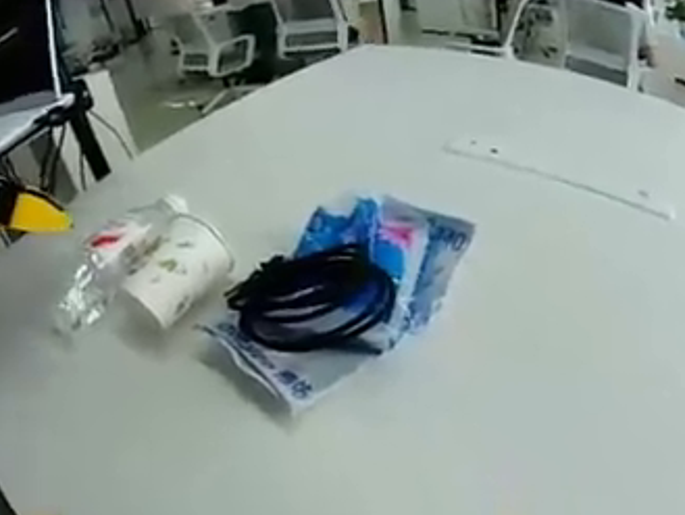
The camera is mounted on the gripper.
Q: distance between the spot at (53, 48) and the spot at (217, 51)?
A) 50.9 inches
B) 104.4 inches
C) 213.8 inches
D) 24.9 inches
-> B)
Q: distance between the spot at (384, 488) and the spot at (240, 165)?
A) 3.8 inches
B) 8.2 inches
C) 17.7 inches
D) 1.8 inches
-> C)
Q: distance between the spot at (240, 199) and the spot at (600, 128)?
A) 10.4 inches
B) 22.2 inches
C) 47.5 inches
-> B)
